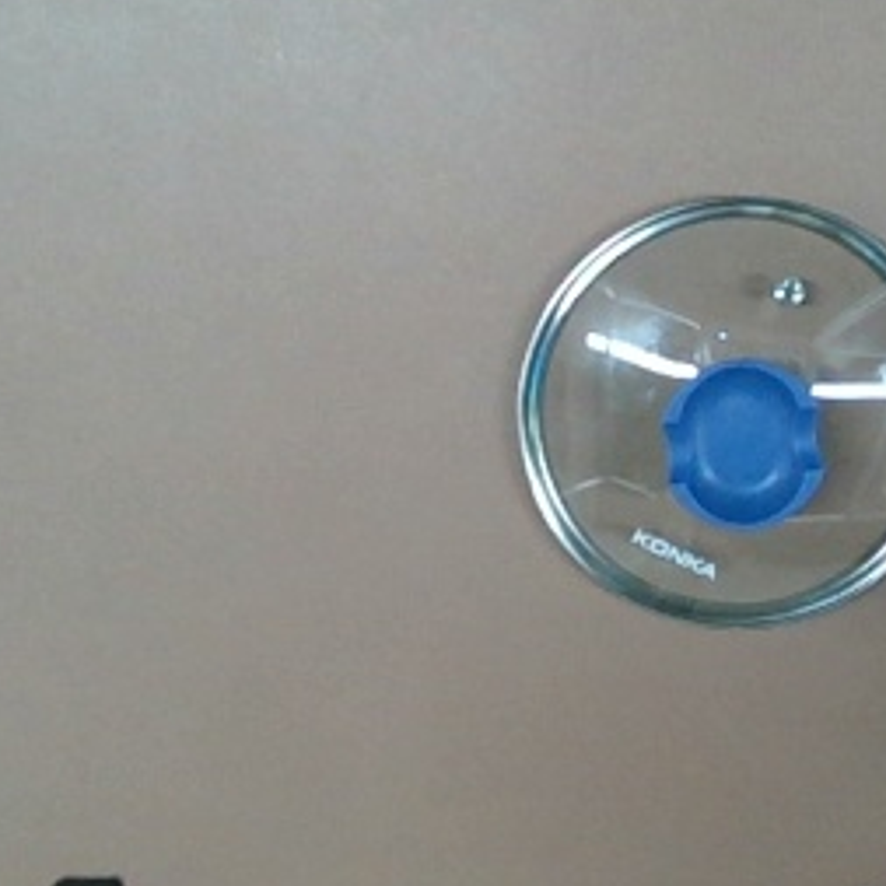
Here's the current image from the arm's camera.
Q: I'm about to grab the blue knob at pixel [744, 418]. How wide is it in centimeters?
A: 5.1 cm
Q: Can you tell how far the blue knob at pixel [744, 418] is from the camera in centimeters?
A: The blue knob at pixel [744, 418] sits about 48.7 cm away.
